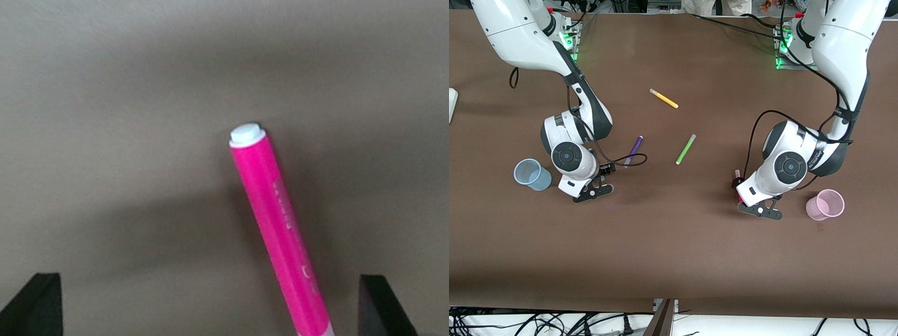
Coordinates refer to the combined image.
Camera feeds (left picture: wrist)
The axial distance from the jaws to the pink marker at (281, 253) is 2 in.
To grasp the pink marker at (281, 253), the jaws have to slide right.
